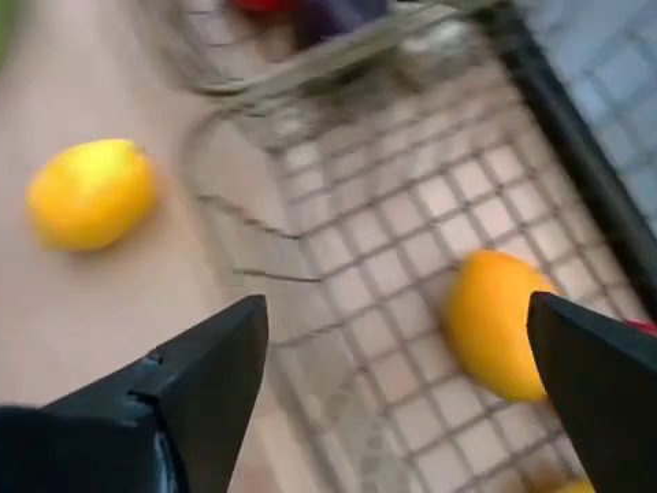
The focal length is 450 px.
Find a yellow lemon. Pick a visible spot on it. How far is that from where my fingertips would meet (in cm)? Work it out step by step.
Where the fingertips would meet: at (396, 322), depth ≈ 10.9 cm
Yellow lemon: at (93, 186), depth ≈ 22.9 cm
Forward = object depth − fingertip depth = 22.9 − 10.9 = 12.0 cm
Right of the fingertips ≈ -14.5 cm
Down from the fingertips ≈ -4.9 cm
Total distance = √(forward² + right² + down²) = √(12.0² + (-14.5)² + (-4.9)²) = 19.4 cm
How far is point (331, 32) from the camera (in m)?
0.249
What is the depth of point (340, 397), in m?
0.257
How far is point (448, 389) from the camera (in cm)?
26.2
